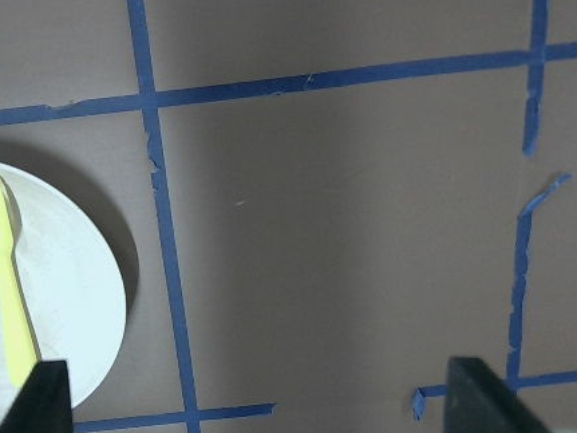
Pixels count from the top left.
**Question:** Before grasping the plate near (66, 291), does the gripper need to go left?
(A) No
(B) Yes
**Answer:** B

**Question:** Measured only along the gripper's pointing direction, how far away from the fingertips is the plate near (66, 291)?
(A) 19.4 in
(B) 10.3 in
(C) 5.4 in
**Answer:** B

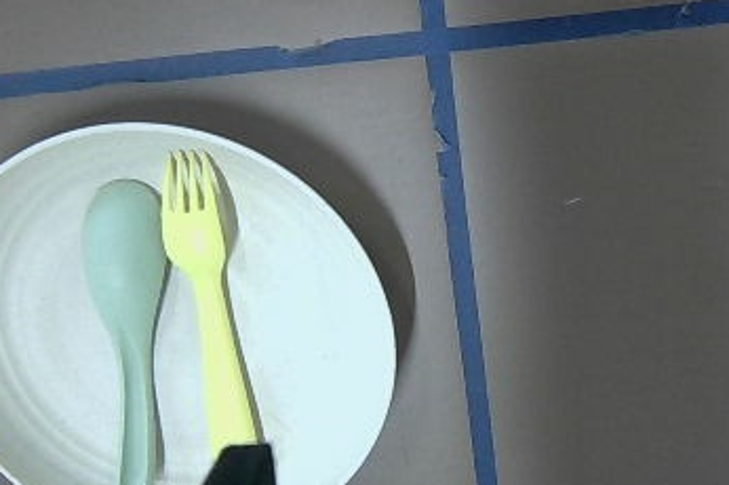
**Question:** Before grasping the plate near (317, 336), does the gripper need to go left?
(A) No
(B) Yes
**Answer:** B

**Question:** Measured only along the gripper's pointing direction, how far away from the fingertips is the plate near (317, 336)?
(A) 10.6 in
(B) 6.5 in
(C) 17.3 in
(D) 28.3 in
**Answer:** A

